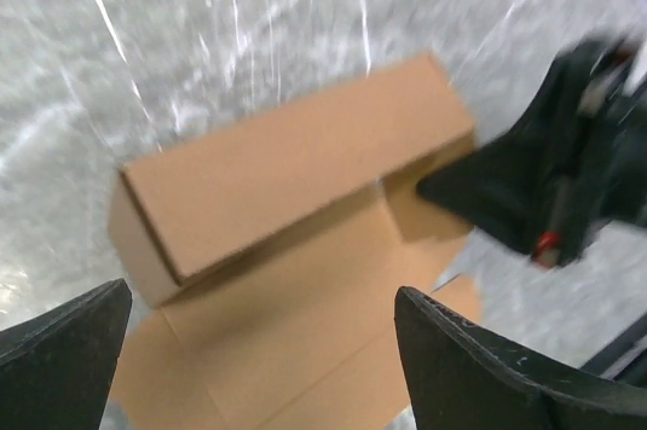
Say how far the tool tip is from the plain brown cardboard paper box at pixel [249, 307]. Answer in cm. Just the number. 14.1
